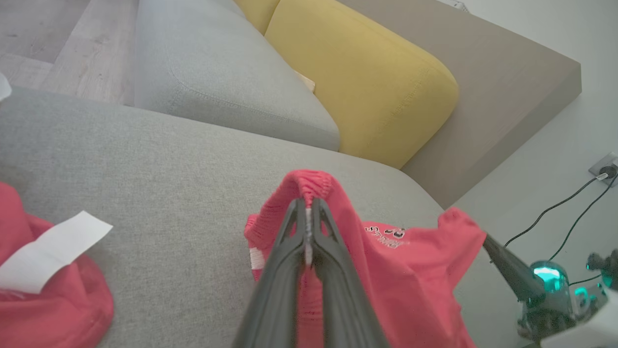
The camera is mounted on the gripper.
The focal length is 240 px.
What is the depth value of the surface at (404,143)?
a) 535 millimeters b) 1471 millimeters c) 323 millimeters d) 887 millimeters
d
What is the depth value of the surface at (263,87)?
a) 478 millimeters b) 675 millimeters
b
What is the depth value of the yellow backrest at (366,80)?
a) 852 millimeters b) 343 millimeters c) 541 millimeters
a
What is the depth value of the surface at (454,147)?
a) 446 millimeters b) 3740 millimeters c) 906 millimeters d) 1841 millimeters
c
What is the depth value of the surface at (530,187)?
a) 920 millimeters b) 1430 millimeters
a
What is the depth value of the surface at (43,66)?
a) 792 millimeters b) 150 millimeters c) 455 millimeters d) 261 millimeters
a
